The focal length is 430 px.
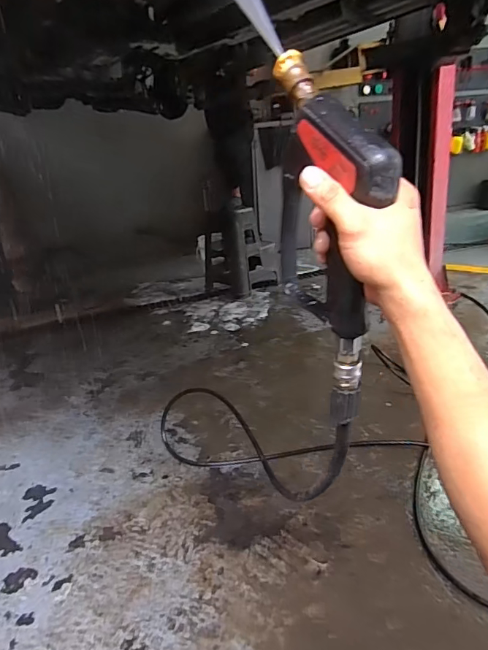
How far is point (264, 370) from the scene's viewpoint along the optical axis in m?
2.017

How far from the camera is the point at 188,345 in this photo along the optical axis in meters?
2.330

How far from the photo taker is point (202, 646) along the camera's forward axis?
947 mm

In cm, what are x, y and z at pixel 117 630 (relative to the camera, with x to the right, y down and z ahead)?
(-28.8, 69.8, 99.1)

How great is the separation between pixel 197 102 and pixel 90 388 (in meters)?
1.436

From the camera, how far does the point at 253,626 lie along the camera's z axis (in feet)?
3.204

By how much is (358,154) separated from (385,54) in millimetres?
2343

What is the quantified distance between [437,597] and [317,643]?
302 millimetres

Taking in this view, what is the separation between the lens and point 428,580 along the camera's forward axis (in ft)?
3.416

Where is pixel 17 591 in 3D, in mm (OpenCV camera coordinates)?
(-573, 677, 1100)

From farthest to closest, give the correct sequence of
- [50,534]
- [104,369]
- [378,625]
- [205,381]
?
[104,369] → [205,381] → [50,534] → [378,625]

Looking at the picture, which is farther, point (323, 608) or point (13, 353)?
point (13, 353)

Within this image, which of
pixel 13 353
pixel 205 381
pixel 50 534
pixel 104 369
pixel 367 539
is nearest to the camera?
pixel 367 539

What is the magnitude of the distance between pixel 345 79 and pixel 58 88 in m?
1.412

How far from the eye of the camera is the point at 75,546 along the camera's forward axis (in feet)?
3.996

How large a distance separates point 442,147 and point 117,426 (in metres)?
2.072

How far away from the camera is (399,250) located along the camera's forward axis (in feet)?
1.085

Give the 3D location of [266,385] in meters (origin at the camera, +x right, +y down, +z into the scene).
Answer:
(0.098, 0.269, 1.913)

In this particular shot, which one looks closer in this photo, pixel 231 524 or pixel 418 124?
pixel 231 524

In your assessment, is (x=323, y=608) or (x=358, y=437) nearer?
(x=323, y=608)

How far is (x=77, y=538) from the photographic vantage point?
1.244 metres

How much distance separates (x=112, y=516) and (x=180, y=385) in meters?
0.707

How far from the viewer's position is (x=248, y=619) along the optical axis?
0.990 metres
